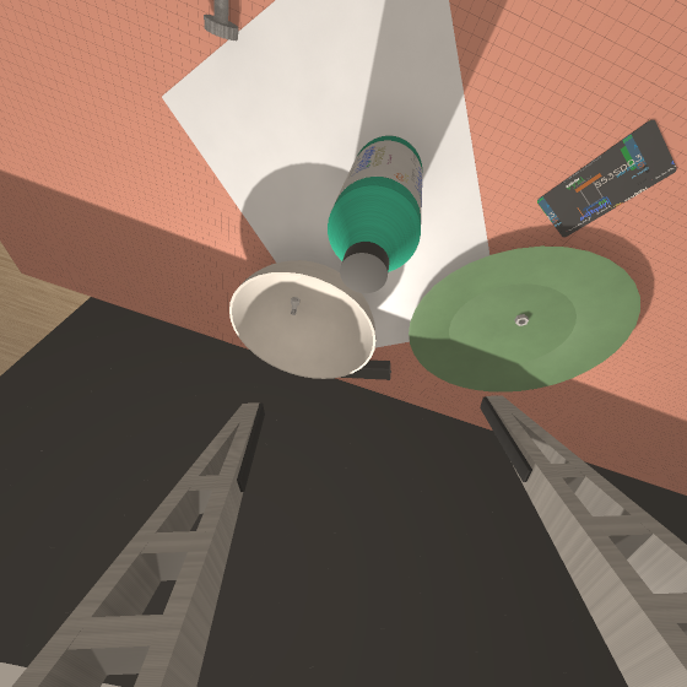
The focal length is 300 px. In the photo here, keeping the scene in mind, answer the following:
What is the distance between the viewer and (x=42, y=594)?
0.407m

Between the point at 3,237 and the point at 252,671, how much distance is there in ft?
2.369

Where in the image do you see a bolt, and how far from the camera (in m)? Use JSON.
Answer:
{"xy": [295, 302], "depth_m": 0.416}

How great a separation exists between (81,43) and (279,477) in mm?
613

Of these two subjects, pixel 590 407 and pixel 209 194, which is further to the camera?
pixel 590 407

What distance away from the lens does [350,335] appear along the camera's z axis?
1.426 feet

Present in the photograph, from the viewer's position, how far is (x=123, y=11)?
24.1 cm

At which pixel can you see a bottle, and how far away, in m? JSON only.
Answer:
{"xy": [378, 214], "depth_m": 0.193}

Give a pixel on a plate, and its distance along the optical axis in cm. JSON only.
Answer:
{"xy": [556, 304], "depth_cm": 36.0}

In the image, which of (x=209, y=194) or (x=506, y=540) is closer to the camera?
(x=209, y=194)

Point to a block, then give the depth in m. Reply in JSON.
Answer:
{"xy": [373, 371], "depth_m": 0.496}

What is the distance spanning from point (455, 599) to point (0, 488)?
0.761 metres

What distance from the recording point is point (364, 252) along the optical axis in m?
0.179

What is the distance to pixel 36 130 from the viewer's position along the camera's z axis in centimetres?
32.5

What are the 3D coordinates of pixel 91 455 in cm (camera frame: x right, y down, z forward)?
(-42.7, 19.0, 51.4)

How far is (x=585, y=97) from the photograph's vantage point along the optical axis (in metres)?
0.229

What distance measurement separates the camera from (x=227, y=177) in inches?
12.74

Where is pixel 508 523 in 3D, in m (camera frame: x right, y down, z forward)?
(0.359, 0.391, 0.660)

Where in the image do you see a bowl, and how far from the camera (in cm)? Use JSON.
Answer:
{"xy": [315, 325], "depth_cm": 45.8}

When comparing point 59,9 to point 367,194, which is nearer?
point 367,194

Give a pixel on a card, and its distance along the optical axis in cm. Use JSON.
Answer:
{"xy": [609, 179], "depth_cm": 26.4}

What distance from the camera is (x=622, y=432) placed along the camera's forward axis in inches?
20.79

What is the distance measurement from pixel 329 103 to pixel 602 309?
36.1 cm
